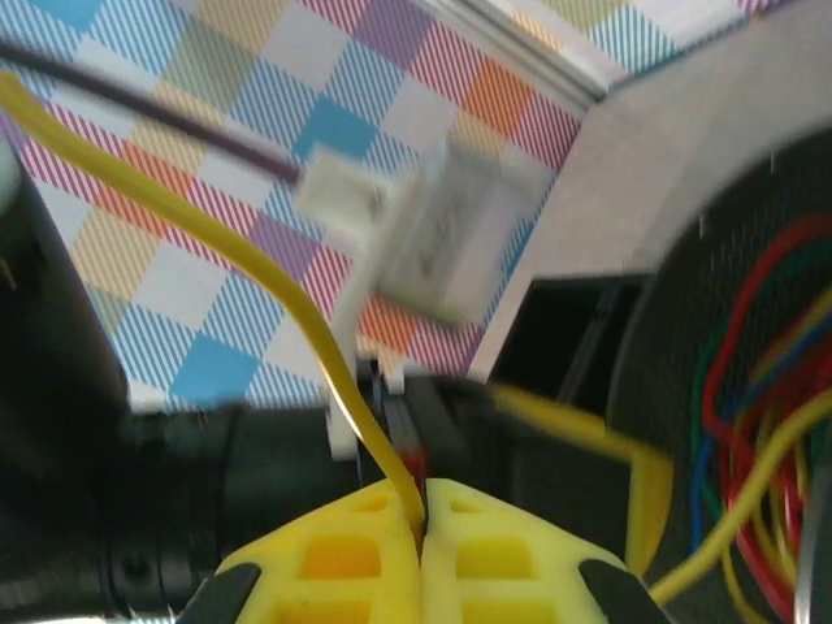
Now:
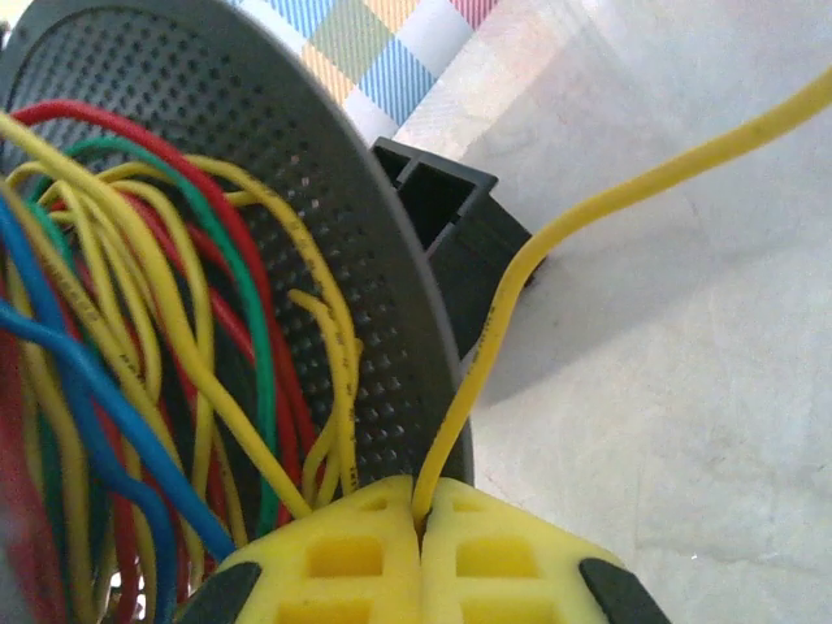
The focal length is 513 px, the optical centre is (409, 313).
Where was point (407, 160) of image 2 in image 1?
[594, 288]
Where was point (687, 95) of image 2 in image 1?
out of view
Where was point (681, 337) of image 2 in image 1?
out of view
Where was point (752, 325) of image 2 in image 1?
out of view
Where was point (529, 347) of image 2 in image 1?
out of view
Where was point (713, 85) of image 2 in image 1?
out of view
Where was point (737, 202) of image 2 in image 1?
out of view
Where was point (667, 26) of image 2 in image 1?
out of view
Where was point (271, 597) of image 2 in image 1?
on the gripper
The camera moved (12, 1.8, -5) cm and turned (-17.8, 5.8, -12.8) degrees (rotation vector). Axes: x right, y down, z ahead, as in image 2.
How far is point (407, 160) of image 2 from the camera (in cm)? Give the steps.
Match in image 1: (594, 288)
Lens distortion: small
Without the rotation = (594, 288) rotated by (17.8, -5.8, 12.8) degrees = (564, 163)
Shift in x = 564 - 407 = 157 px
Pixels from centre = 564 - 409 = 155 px
Depth = (focal length · move right - pixels from centre · move ahead) / shift = (513 · 12 - 155 · (-5)) / 157 = (6156 - (-775)) / 157 = 6931 / 157 = 44.1 cm
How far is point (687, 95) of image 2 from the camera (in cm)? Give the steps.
Match in image 1: out of view, so can't triangulate
Depth by eye ≈ 33.7 cm
